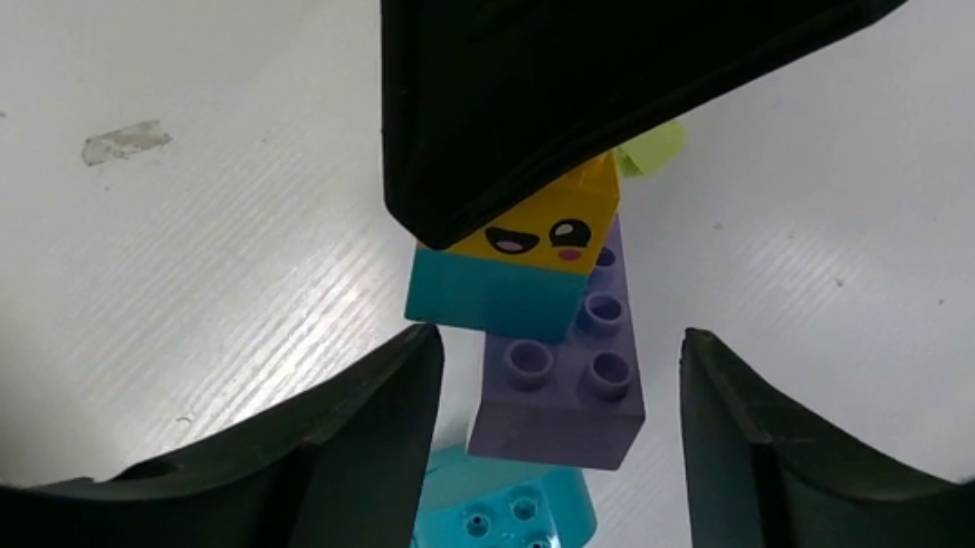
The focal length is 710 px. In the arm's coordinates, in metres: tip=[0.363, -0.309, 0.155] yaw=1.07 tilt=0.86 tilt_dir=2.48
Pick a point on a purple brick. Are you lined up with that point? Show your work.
Purple brick: at (563, 404)
Going straight down, the gripper lands at: (548, 346)
Error right in the picture ≈ -0.001 m
Error up in the picture ≈ -0.007 m
Picture right, in the arm's axes = (cos(yaw), sin(yaw)) = (cos(1.07), sin(1.07)) = (0.480, 0.877)
Picture up, in the arm's axes = (-sin(yaw), cos(yaw)) = (-0.877, 0.480)
Move = error right * picture right + error up * picture up = -0.001 * (0.480, 0.877) + (-0.007) * (-0.877, 0.480) = (0.006, -0.004) m
New position = tip + move = (0.363, -0.309) + (0.006, -0.004) = (0.369, -0.313) m
Distance to move = sqrt(0.006^2 + (-0.004)^2) = 0.007 m
Lined up (within 0.02 m)? 0.007 < 0.02, so yes
